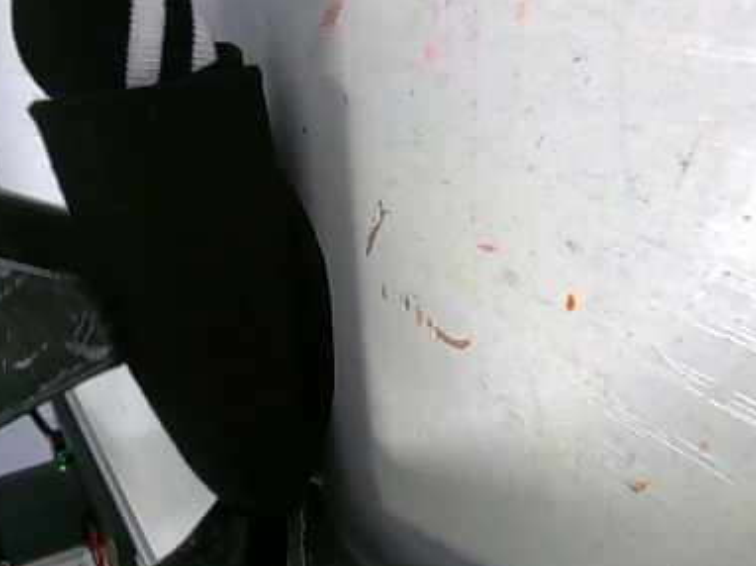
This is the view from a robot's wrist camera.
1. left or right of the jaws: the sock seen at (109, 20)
left
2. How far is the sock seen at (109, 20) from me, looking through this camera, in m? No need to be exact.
0.10
